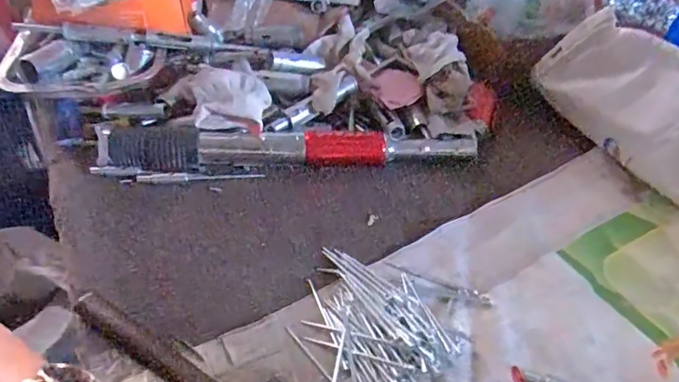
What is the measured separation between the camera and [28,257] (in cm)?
77.6

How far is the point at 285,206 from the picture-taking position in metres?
0.505

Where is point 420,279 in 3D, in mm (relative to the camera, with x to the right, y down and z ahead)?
(70, 78, 461)

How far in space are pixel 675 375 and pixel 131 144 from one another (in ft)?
1.664

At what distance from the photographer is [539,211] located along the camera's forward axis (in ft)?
1.715

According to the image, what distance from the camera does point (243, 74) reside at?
0.533 m

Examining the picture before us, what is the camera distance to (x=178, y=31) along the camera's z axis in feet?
1.865

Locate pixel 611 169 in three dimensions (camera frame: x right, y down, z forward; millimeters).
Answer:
(287, -23, 572)

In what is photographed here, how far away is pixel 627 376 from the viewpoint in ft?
1.343

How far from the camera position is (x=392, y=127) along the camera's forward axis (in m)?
0.547

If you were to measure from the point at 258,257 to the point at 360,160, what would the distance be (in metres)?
0.156

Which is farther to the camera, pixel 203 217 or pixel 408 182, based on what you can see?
pixel 408 182

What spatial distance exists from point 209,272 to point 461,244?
232 mm

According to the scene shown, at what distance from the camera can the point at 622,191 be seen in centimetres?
55.2

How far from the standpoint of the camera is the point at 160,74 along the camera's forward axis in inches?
21.30

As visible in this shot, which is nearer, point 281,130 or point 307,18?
point 281,130

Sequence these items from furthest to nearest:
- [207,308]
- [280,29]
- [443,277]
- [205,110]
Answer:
[280,29]
[205,110]
[443,277]
[207,308]

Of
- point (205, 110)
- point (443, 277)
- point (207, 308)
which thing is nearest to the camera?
point (207, 308)

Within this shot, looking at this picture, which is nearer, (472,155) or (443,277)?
(443,277)

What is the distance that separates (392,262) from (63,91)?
379 millimetres

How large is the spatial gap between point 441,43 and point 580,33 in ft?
0.451

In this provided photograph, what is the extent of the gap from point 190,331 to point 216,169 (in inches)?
7.21

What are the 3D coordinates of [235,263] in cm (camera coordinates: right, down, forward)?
(-9.4, 6.5, 45.5)
